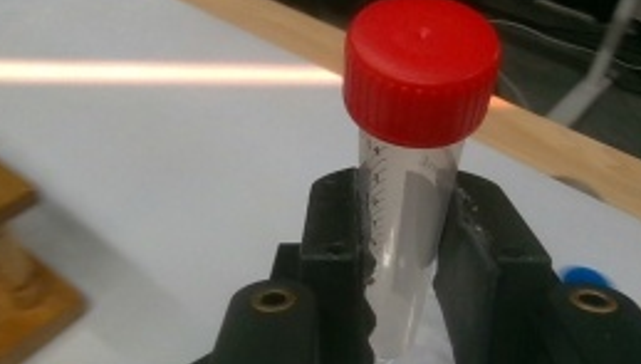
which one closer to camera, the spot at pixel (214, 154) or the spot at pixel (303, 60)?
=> the spot at pixel (214, 154)
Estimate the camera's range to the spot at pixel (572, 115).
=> 146.4 cm
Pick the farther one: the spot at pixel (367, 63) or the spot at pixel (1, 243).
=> the spot at pixel (1, 243)
